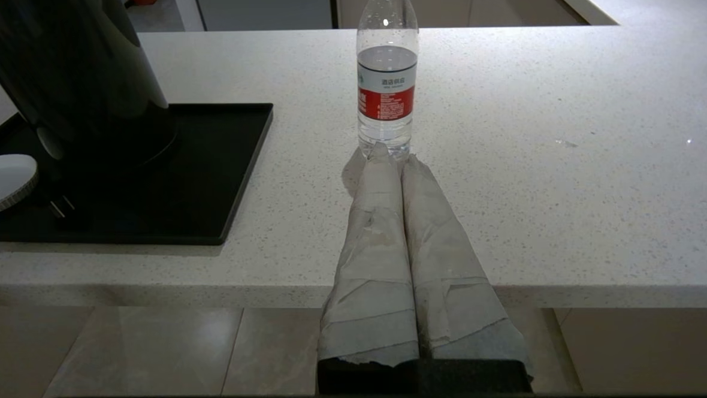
Need depth of the spot at pixel (664, 110) from the camera. approximately 52.1 centimetres
30 centimetres: is the spot at pixel (38, 171) farther than that from the camera? (Y/N) Y
How far is the spot at pixel (199, 56) from me, looking through this camera? approximately 70.0 centimetres
